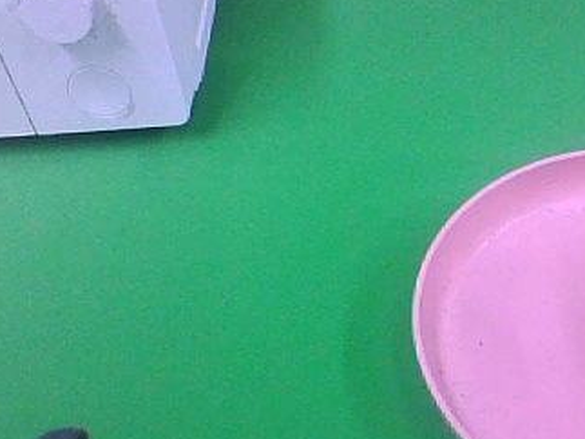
Prompt: Depth of the spot at x=270, y=9 from the viewer (millimetres)?
Response: 618

Prompt: Estimate the distance from the camera to the spot at x=426, y=392. (in millimetres)
Response: 399

Prompt: How much distance separates the camera from the spot at x=169, y=385 (millimetres)?
Response: 415

Prompt: Estimate depth: the spot at x=381, y=390. (in millimetres)
Response: 402

Prompt: Please tell me the depth of the spot at x=288, y=269 as seen from the camera. (in millimetres)
Response: 457

Prompt: So how far away from us is the spot at x=174, y=253 in this picture (millimetres)?
Response: 472

Prompt: Estimate depth: the spot at x=330, y=146. (in millimetres)
Response: 519

